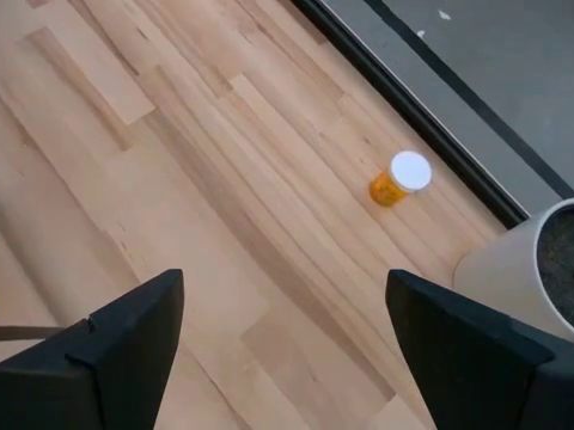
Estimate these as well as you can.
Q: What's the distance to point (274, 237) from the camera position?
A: around 440 mm
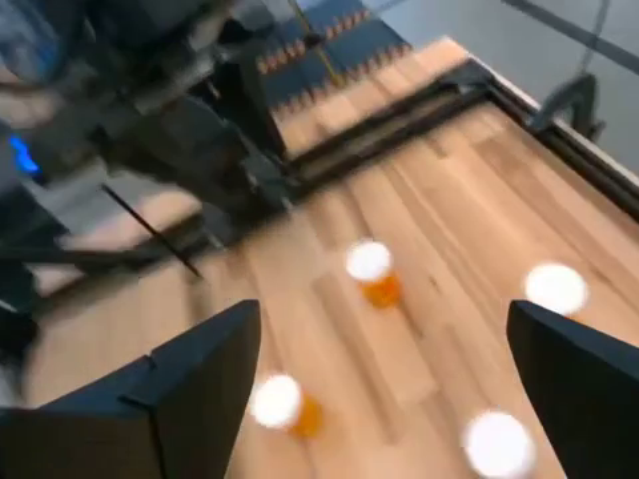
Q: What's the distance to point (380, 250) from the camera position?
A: around 421 mm
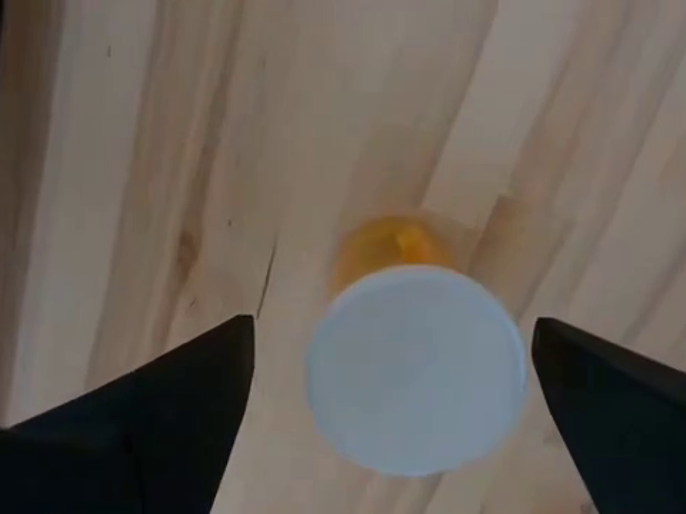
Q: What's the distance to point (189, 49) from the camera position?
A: around 134 mm
